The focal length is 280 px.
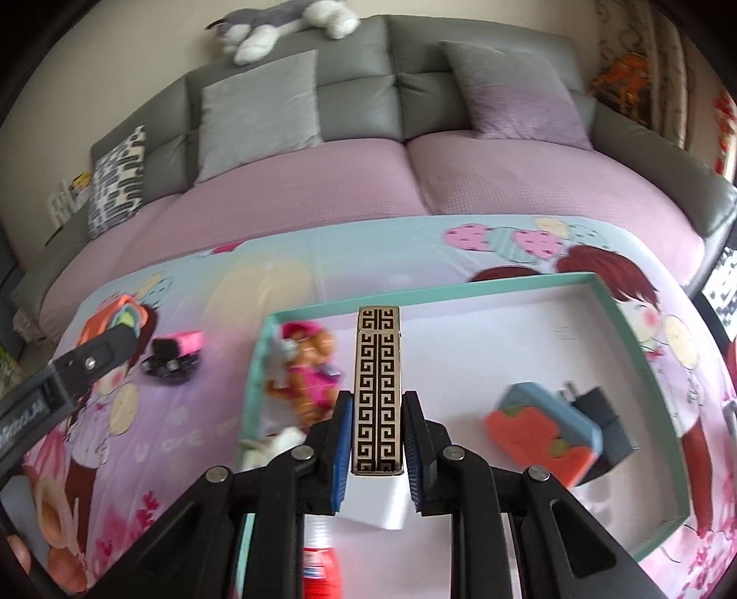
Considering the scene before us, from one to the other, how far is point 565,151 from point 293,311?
2.576ft

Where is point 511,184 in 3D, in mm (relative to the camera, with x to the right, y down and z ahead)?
(230, -234, 392)

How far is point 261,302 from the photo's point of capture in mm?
271

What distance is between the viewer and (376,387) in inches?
4.49

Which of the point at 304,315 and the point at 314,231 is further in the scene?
the point at 314,231

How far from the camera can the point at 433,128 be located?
70.1cm

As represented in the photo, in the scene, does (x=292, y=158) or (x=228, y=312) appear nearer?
(x=228, y=312)

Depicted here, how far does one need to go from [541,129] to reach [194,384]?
929mm

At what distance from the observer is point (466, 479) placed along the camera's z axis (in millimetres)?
64

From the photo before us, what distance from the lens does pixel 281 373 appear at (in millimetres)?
211

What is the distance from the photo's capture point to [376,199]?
0.42m

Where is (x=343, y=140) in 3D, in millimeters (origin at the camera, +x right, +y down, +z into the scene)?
(-88, -548, 709)

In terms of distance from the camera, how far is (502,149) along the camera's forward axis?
504 mm

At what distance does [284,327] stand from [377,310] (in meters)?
0.09

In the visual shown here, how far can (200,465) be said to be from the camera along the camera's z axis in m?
0.17

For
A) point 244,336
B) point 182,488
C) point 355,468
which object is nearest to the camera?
point 355,468

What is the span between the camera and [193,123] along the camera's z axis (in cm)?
72.7

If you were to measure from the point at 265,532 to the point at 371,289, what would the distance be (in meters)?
0.23

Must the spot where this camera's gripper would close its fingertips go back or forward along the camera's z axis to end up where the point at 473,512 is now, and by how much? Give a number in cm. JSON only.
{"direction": "back", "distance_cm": 7.7}

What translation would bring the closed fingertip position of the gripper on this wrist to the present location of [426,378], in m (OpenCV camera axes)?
(0.036, 0.001, 0.066)

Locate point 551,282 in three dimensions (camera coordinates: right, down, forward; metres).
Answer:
(0.154, -0.037, 0.208)

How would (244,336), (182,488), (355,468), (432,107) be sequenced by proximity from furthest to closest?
1. (432,107)
2. (244,336)
3. (182,488)
4. (355,468)

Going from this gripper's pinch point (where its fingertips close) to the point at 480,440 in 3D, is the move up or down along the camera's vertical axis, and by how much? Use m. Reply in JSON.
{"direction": "down", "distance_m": 0.037}

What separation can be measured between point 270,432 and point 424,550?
0.13 meters

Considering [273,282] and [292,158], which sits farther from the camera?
[292,158]

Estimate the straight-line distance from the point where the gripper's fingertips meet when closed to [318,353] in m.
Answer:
0.07

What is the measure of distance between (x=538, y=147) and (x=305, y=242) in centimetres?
63.0
